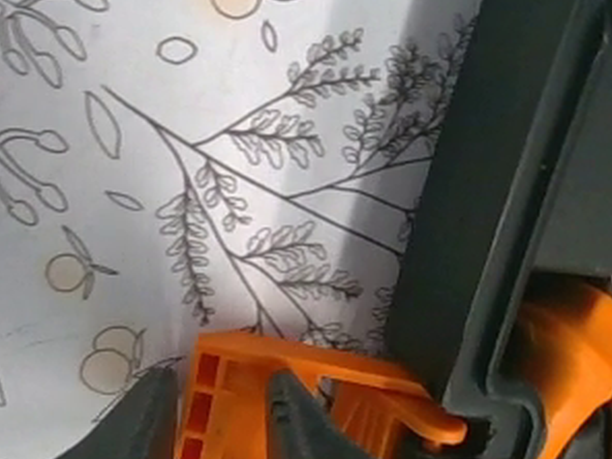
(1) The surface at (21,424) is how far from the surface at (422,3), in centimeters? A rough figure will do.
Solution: 10 cm
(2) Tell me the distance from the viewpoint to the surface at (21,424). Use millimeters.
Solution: 138 mm
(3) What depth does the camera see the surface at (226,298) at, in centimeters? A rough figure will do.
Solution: 15 cm
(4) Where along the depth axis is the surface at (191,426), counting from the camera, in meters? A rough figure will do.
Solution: 0.14 m
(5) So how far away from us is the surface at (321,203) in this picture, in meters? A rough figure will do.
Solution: 0.15 m
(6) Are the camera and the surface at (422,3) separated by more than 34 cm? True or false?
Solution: false
